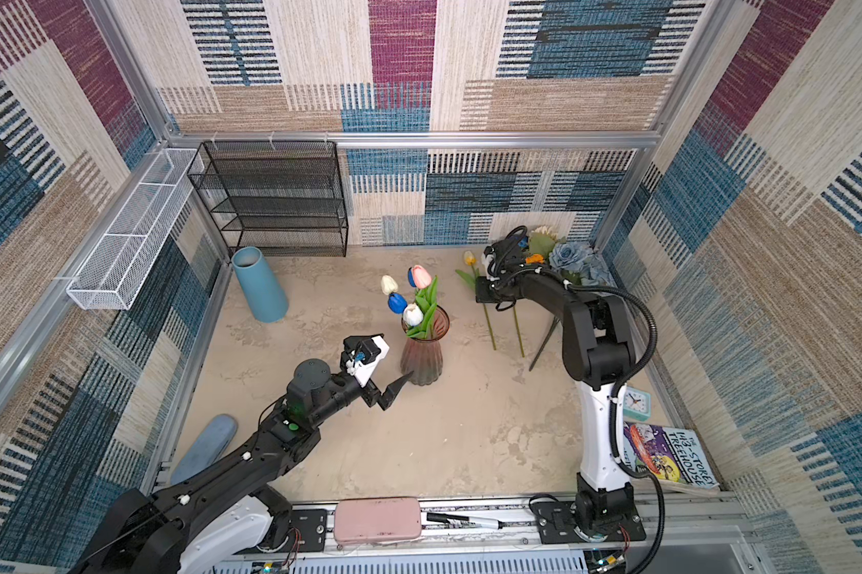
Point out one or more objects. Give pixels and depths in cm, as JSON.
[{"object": "black wire shelf rack", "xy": [287, 198], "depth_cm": 113.2}]
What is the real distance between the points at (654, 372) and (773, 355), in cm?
34.3
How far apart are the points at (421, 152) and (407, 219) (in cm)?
22.9
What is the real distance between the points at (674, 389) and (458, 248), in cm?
68.7
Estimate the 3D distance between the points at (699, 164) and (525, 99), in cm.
41.0
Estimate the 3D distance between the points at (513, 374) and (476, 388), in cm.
10.3
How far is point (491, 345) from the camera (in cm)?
100.9
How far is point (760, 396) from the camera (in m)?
0.725
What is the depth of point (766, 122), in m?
0.701
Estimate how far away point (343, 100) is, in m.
0.912
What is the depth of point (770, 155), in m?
0.692
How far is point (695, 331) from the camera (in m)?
0.885
